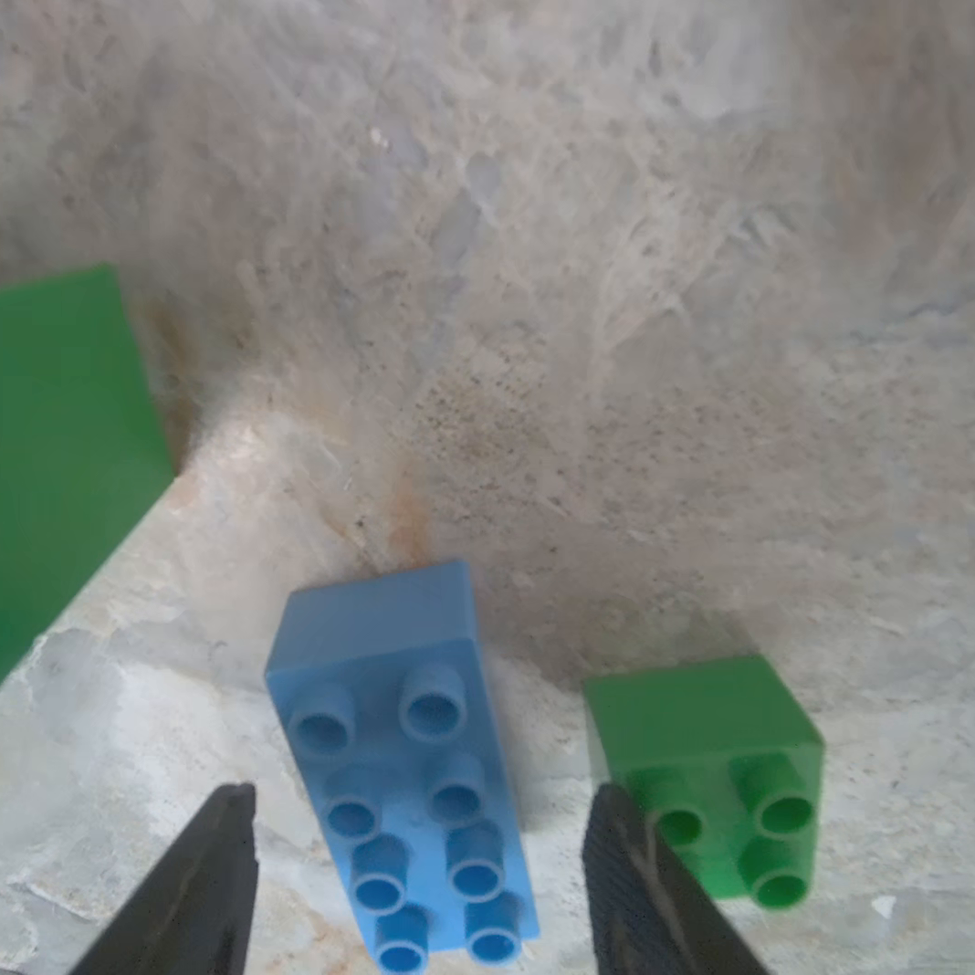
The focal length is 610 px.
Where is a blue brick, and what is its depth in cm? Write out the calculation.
Location: (377, 661)
Edge pixels: (309, 795), (502, 757)
Apparent span = √((502 − 309)² + (795 − 757)²) = 197 px
Real span ≈ 2.9 cm
Depth = focal length × real span / apparent span = 610 × 2.9 / 197 = 9.0 cm
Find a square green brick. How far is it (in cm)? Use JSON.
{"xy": [711, 744], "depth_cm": 9.4}
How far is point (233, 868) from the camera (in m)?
0.083
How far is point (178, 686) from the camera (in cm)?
11.3
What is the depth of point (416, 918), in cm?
10.4
